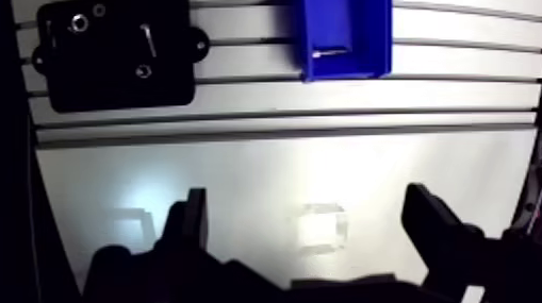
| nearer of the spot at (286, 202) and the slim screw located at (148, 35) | The slim screw located at (148, 35) |
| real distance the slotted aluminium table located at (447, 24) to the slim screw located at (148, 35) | 15.7 in |
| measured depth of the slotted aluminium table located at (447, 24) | 20.1 in |
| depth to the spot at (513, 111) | 22.9 in |
